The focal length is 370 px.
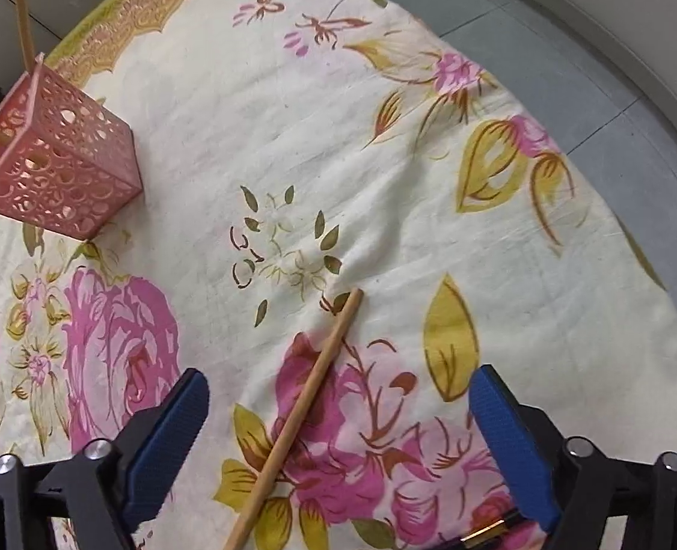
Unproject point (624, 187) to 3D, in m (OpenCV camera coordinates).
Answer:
(0.414, -0.126, 0.408)

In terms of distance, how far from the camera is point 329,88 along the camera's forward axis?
0.190 meters

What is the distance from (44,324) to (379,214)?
10.77 inches

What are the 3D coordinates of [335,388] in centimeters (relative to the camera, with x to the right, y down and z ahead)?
(-0.1, 5.0, 15.9)

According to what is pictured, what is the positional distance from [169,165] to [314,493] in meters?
0.209

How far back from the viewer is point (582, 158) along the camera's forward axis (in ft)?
1.422

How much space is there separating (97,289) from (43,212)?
0.066m

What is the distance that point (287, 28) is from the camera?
21.0 cm

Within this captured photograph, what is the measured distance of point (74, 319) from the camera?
0.218 m

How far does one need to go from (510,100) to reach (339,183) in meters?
0.100

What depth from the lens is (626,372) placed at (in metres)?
0.121

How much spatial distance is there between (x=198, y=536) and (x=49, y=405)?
16.4 centimetres

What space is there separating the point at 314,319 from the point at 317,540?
0.364ft

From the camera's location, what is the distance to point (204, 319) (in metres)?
0.185

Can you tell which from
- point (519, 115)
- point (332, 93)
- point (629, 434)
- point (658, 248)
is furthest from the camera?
point (658, 248)

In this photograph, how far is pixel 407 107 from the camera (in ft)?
0.568

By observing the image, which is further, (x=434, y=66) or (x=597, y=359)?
(x=434, y=66)

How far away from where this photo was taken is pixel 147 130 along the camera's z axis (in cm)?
22.9

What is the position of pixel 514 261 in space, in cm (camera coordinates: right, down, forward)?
(7.5, -0.6, 14.6)

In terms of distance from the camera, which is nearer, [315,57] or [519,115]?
[519,115]

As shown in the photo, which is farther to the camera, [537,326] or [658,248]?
[658,248]

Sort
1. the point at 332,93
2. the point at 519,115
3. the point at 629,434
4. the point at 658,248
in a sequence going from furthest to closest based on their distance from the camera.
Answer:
the point at 658,248, the point at 332,93, the point at 519,115, the point at 629,434

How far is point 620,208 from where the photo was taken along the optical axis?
407mm
